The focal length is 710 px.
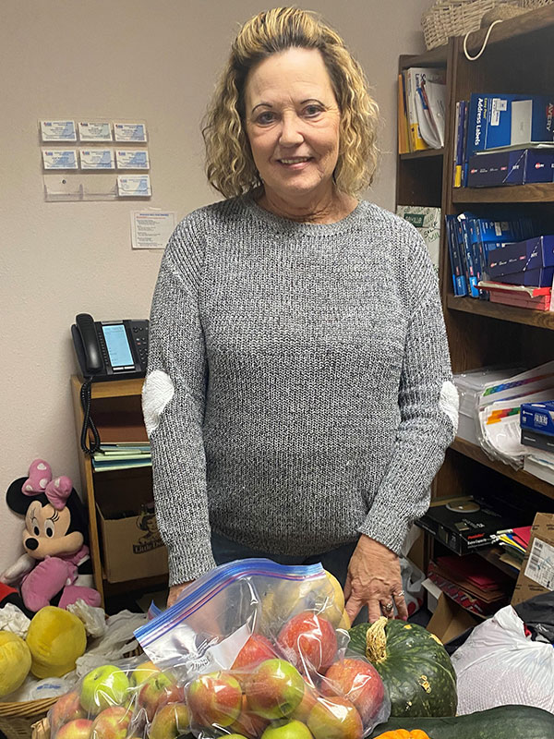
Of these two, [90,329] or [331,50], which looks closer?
[331,50]

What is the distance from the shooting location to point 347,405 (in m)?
1.19

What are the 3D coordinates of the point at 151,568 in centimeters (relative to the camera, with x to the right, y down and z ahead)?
(-42, 66, 238)

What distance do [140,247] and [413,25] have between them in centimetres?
129

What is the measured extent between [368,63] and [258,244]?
167 centimetres

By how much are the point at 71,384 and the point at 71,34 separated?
114 cm

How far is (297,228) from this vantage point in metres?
1.24

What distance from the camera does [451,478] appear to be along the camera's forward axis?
2.45 m

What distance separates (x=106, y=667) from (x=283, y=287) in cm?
67

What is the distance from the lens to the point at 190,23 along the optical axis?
7.80 feet

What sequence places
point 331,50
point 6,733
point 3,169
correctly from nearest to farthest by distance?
point 331,50 < point 6,733 < point 3,169

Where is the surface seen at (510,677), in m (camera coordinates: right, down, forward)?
(0.48, 0.63, 1.45)

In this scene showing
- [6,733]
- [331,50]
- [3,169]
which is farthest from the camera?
[3,169]

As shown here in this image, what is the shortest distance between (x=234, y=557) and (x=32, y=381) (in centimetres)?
140

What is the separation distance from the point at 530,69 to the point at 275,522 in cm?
183

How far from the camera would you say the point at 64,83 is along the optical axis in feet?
7.51

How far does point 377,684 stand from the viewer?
0.72 m

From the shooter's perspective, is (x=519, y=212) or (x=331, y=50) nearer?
(x=331, y=50)

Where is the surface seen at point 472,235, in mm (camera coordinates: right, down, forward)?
(586, -403, 2139)

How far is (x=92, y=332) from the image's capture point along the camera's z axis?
2.34 metres

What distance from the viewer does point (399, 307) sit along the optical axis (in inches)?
48.1

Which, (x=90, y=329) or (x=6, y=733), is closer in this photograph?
(x=6, y=733)

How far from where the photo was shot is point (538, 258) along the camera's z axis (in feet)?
6.09
